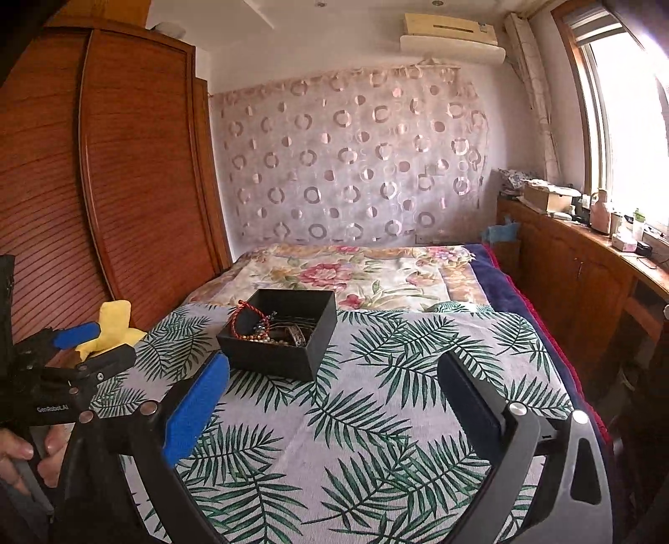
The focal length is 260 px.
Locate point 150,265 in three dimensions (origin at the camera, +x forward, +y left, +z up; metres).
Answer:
(0.920, 0.802, 0.073)

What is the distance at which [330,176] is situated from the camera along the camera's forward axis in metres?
2.00

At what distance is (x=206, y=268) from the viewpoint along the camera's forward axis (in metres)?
1.34

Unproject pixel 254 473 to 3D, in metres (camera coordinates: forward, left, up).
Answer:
(0.185, 0.075, -0.181)

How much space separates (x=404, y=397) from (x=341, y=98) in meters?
2.14

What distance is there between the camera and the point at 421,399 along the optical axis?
0.25 metres

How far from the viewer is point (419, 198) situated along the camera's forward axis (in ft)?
6.42

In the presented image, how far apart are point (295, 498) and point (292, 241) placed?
224.1 centimetres

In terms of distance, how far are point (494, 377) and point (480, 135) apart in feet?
6.97

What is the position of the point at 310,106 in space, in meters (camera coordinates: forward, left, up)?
(1.750, 0.191, 1.432)

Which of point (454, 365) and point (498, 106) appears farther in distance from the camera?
point (498, 106)

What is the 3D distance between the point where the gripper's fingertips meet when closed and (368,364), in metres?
0.20

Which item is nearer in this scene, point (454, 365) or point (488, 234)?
point (454, 365)

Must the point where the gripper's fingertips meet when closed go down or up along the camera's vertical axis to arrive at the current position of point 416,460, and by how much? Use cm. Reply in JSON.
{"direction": "down", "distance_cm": 12.6}

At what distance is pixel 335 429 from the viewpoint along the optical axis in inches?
9.01

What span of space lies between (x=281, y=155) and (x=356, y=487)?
7.368 feet

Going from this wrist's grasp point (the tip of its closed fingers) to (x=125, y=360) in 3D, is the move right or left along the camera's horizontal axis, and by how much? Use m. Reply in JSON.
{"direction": "left", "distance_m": 0.152}

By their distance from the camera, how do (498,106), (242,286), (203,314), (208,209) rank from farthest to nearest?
(498,106), (208,209), (242,286), (203,314)

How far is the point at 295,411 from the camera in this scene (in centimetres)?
25.6

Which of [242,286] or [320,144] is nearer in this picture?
[242,286]

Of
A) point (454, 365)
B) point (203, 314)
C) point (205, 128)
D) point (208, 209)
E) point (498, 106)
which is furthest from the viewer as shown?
point (205, 128)

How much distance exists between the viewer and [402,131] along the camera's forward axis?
1730mm

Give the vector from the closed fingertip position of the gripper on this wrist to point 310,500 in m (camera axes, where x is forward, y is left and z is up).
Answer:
(0.031, 0.021, -0.150)

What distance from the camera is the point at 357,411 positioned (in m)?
0.25

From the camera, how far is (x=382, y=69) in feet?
4.96

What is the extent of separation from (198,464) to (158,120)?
1326mm

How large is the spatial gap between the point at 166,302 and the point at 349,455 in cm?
113.5
